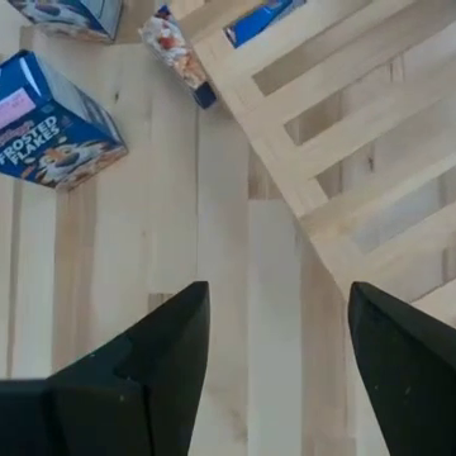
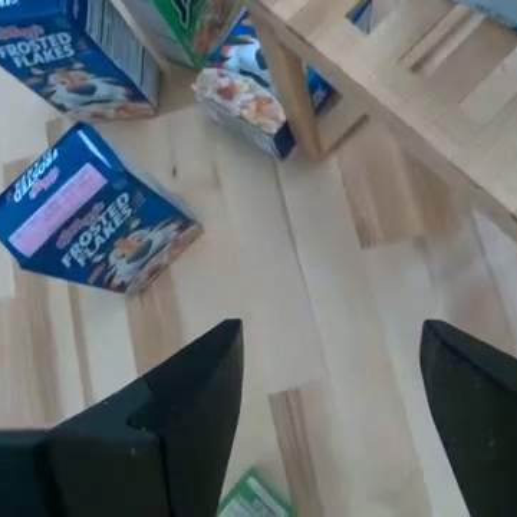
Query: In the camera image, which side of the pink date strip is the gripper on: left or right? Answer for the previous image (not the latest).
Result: Right
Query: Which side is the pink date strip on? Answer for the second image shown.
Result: Left
